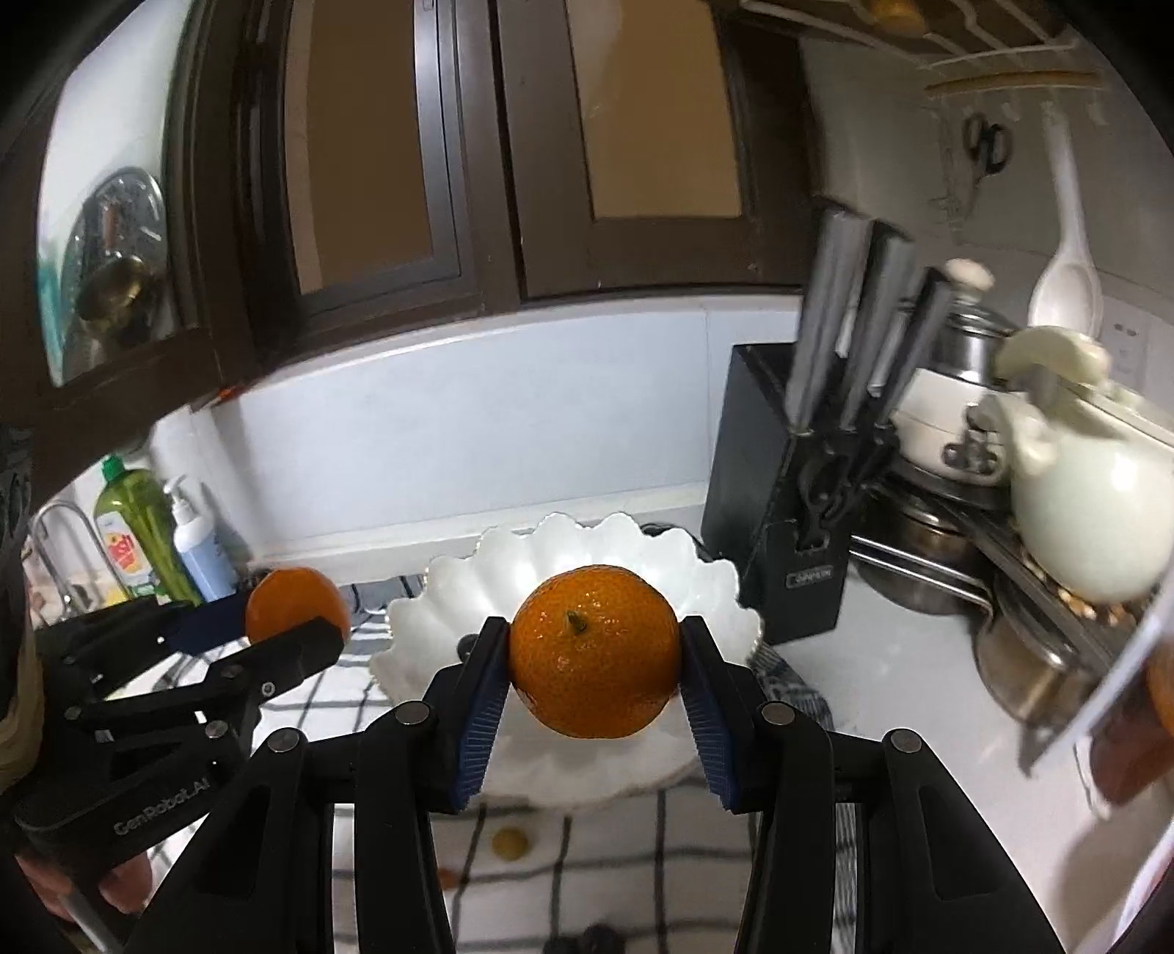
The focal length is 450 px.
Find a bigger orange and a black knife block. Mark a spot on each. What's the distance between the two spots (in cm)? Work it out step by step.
Bigger orange: pixel (593, 637), depth ≈ 10.0 cm
Black knife block: pixel (752, 525), depth ≈ 32.1 cm
Difference across the image ≈ 11.8 cm
Depth difference = 32.1 - 10.0 = 22.1 cm
Distance = √(difference across the image² + depth difference²) = √(11.8² + 22.1²) = 25.1 cm
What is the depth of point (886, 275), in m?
0.169
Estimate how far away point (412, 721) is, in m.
0.073
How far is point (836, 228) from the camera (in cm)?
15.2
